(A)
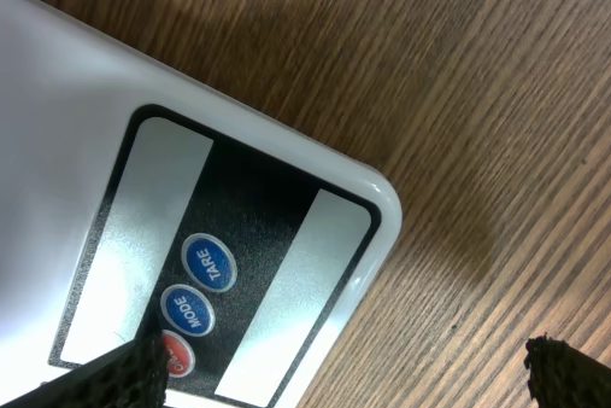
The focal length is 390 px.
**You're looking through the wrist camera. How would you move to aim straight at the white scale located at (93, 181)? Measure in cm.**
Left: 5.2 cm, up: 4.5 cm.

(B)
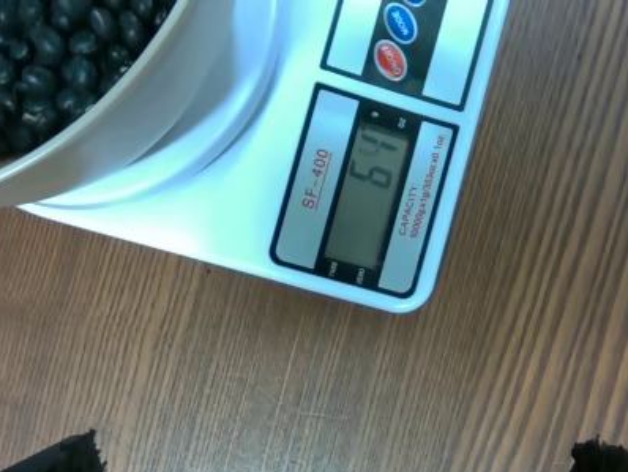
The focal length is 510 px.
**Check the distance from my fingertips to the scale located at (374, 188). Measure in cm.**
11.7 cm.

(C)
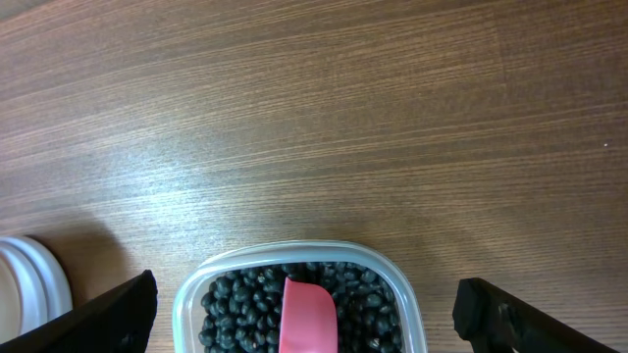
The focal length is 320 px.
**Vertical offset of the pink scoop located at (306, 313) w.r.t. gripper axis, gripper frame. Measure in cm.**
Down: 8.4 cm.

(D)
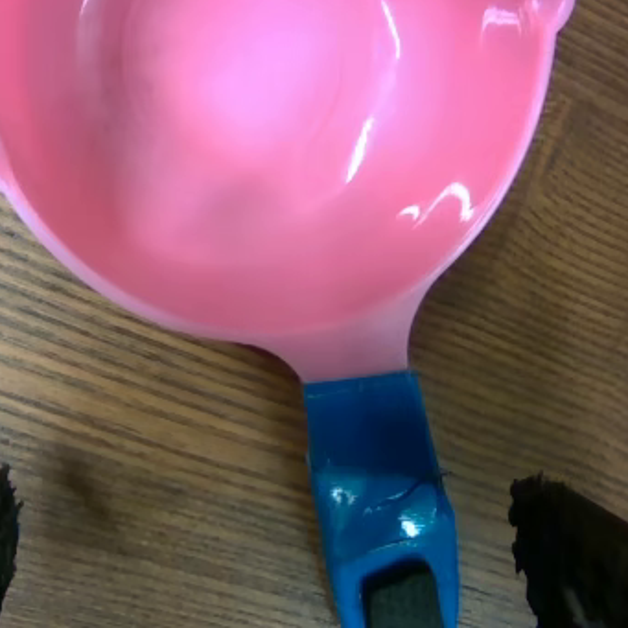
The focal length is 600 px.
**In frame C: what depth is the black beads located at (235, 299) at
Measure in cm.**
21.4 cm.

